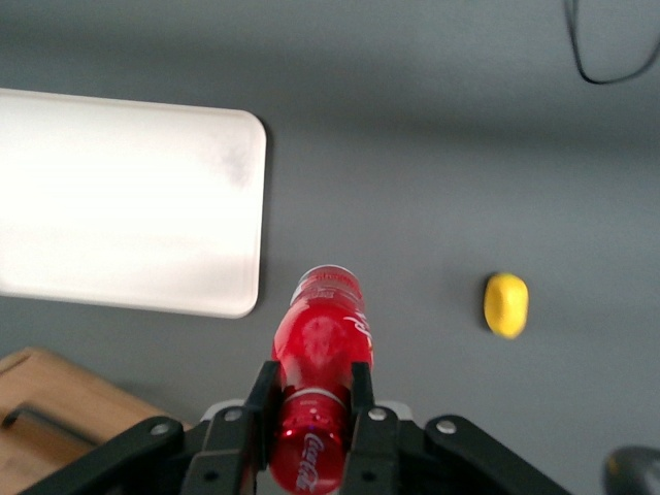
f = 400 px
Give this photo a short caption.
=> Robot gripper holding a red bottle
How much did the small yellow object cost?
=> Can't tell from the photo
How far away from the viewer does the cream-beige tray at pixel <124, 201> sit? Roughly is fine.
=> 52 centimeters.
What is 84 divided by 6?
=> 84 divided by 6 is 14.
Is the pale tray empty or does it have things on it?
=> The part of the tray in view is empty.
I'd like to know the distance between the cream-beige tray at pixel <124, 201> and the small red coke bottle at pixel <321, 350>. Roughly is fine.
=> 46 centimeters.
